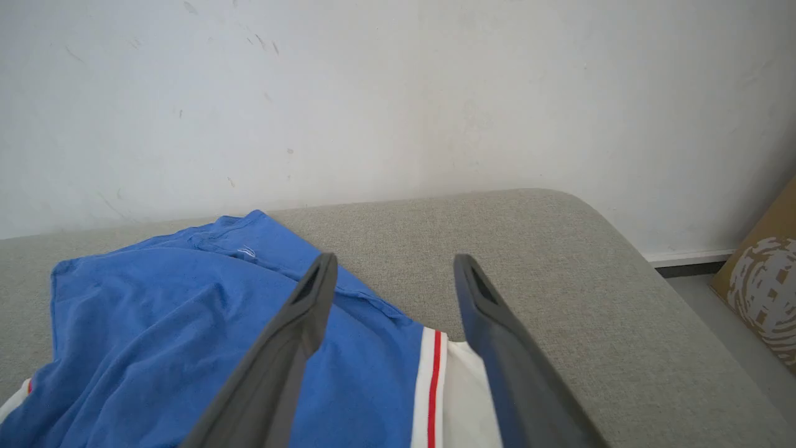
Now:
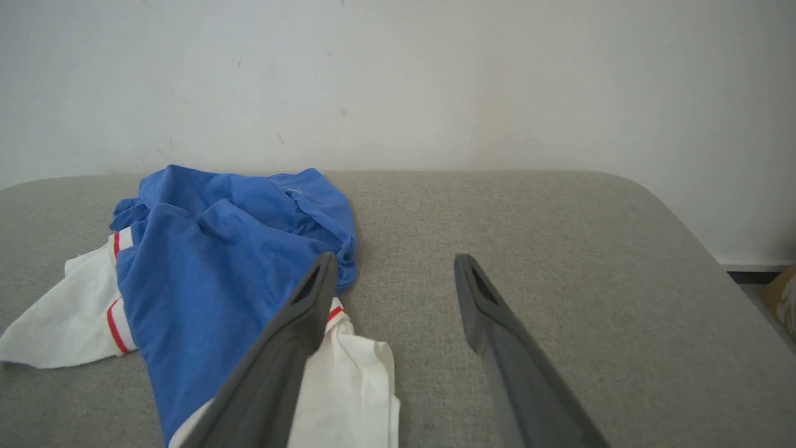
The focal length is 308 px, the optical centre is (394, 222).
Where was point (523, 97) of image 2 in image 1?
[460, 124]
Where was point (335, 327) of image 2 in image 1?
hidden
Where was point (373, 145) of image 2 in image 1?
[324, 180]
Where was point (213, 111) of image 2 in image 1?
[159, 160]
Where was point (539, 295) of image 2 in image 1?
hidden
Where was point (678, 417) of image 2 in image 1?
[608, 428]
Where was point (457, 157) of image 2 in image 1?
[407, 184]
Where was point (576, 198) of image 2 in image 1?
[513, 217]
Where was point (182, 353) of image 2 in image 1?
[115, 423]
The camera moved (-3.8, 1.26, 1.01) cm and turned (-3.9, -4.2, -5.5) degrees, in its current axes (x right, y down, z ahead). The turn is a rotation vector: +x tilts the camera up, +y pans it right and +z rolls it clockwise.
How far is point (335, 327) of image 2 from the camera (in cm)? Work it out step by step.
In image 1: hidden, so can't triangulate
Depth ≈ 22.4 cm
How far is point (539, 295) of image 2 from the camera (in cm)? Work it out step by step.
In image 1: hidden, so can't triangulate
Depth ≈ 25.7 cm
